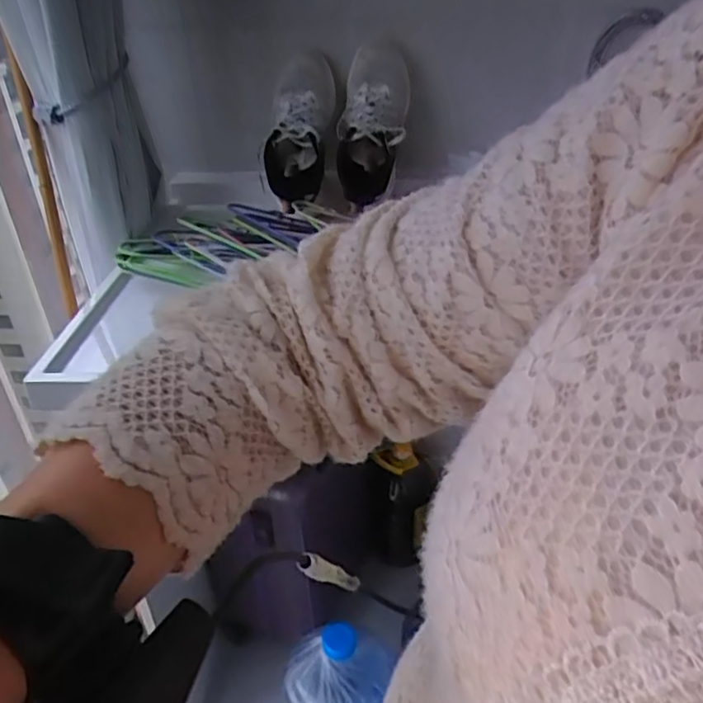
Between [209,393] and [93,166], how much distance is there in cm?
88.3

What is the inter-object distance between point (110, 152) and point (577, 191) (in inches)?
37.18

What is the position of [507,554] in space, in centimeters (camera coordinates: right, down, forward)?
(4.2, 5.5, 17.5)

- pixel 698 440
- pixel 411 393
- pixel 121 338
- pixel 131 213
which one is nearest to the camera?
pixel 698 440

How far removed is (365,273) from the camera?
270 millimetres

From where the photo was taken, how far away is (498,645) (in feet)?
0.557

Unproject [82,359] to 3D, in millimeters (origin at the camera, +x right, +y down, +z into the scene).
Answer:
(-448, 13, 1068)

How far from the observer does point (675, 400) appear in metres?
0.167

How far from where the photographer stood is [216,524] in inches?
10.06

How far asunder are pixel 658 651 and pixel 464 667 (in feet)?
0.177

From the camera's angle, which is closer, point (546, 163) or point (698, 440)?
point (698, 440)

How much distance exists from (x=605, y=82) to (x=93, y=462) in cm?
23.3

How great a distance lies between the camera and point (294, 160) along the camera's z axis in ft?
3.806

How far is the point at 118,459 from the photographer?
228 mm

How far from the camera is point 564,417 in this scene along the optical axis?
0.182 m

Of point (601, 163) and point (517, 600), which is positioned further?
point (601, 163)

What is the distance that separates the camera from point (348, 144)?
1134 mm

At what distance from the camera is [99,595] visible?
0.602ft

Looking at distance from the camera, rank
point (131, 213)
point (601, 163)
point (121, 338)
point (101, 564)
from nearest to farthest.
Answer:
point (101, 564), point (601, 163), point (121, 338), point (131, 213)

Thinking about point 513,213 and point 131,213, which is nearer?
point 513,213

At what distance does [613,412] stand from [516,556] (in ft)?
0.154

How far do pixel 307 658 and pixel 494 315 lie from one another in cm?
105.6

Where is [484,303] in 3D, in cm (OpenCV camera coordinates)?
(5.1, -1.8, 24.6)
